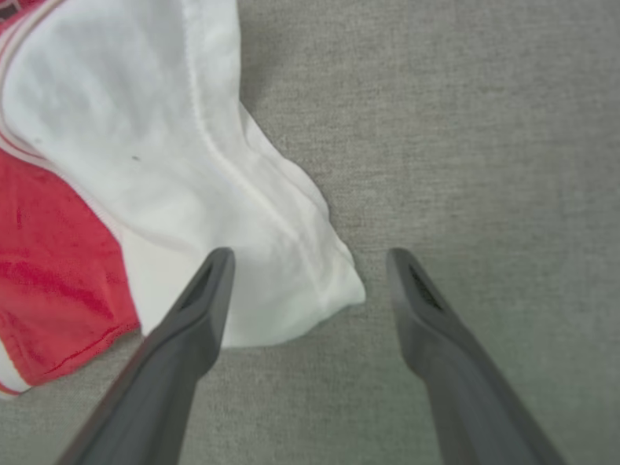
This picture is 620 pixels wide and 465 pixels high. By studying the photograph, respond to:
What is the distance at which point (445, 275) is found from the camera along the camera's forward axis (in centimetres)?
13.3

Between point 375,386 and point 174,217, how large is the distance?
0.289 ft

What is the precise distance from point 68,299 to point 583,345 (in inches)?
7.16

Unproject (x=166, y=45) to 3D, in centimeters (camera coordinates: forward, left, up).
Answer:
(11.7, 4.4, 5.8)

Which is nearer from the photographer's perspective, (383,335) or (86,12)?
(86,12)

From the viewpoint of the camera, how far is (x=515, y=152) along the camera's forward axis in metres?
0.133

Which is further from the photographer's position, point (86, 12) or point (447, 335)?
point (86, 12)

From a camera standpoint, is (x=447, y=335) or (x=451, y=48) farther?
(x=451, y=48)

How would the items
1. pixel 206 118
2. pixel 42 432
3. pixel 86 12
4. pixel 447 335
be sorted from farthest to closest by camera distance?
pixel 42 432 > pixel 206 118 > pixel 86 12 > pixel 447 335

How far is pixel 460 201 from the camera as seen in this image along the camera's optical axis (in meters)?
0.135

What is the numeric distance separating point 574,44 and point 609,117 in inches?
1.15

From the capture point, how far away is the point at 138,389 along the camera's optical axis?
6.5 centimetres

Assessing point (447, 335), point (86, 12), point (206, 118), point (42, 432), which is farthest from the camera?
point (42, 432)

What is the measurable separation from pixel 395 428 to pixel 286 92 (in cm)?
12.9

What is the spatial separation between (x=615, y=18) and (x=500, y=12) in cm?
4.0

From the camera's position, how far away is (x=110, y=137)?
111mm

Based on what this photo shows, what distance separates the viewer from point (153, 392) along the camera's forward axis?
2.59 inches

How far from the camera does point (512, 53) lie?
13.7 centimetres

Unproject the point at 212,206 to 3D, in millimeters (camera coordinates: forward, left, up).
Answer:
(116, 30, 8)

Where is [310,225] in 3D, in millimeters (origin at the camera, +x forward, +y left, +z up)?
(126, 0, 2)

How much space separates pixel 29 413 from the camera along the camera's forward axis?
6.19 inches

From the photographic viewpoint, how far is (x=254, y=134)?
0.142 m

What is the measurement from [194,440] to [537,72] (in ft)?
0.606
